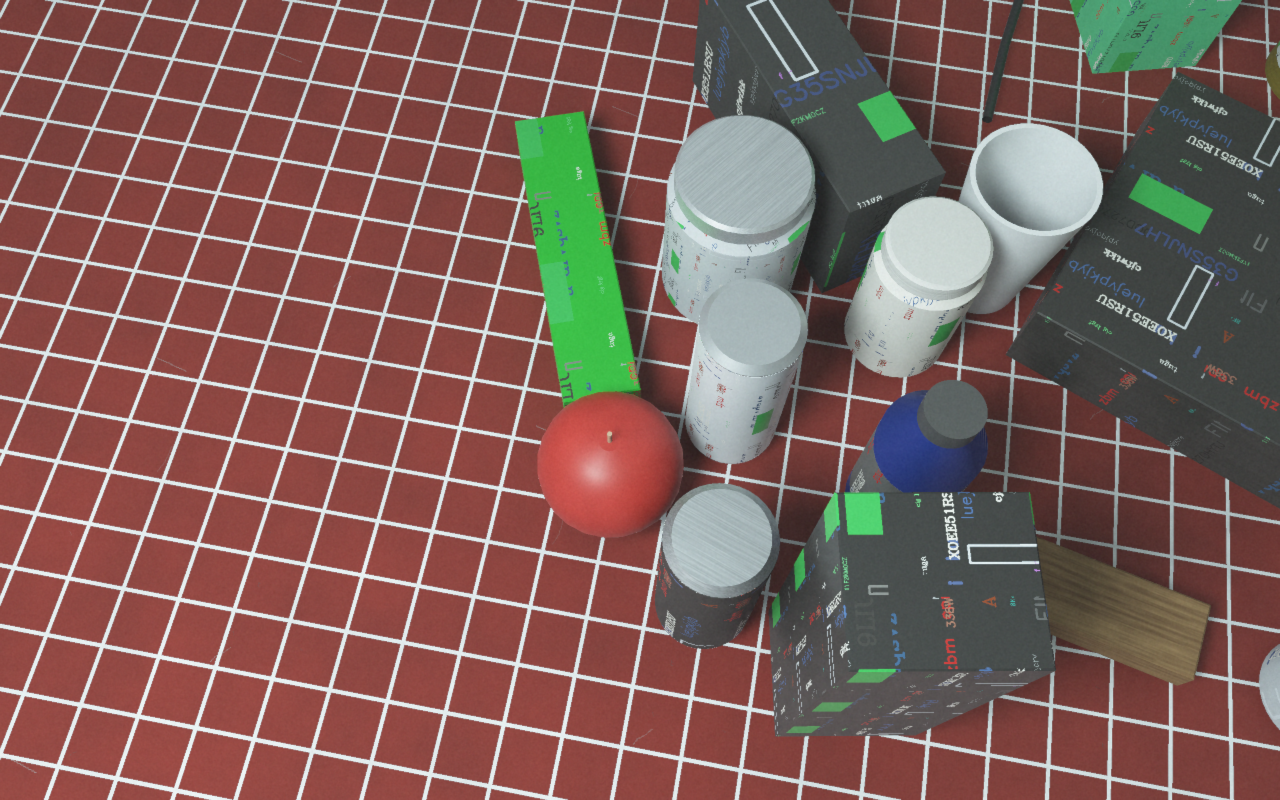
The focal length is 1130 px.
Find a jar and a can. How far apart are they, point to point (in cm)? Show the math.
Jar: pixel (918, 285), depth ≈ 58.2 cm
Can: pixel (714, 563), depth ≈ 50.1 cm
Gap in the image plane ≈ 17.1 cm
Depth gap = 58.2 - 50.1 = 8.1 cm
Distance = sqrt(gap in the image plane^2 + depth gap^2) = sqrt(17.1^2 + 8.1^2) = 18.9 cm
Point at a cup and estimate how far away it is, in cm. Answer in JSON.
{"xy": [1031, 197], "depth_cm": 66.3}
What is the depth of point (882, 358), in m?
0.660
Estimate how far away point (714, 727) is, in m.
0.604
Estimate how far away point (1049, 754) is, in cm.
60.1
